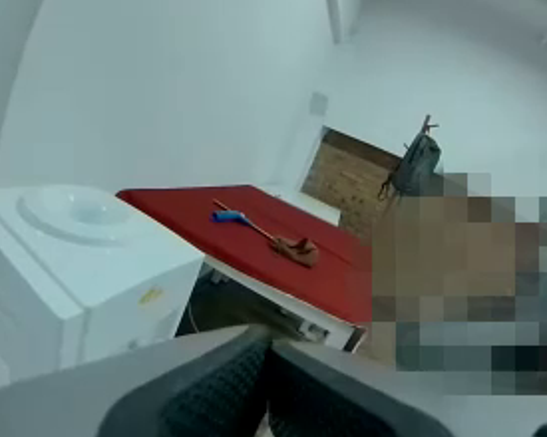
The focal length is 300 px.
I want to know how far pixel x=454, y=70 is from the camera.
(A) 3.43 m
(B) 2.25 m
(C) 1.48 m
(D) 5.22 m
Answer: B
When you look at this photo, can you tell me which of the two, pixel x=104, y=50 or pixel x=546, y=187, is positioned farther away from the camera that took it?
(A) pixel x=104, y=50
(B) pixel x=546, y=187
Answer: B
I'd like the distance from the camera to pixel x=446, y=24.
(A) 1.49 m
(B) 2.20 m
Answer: B
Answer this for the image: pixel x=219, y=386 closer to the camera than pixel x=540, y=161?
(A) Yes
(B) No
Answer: A
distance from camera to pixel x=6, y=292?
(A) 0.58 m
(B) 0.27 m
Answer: B
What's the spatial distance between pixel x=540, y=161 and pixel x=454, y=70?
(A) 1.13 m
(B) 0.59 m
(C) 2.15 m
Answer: A
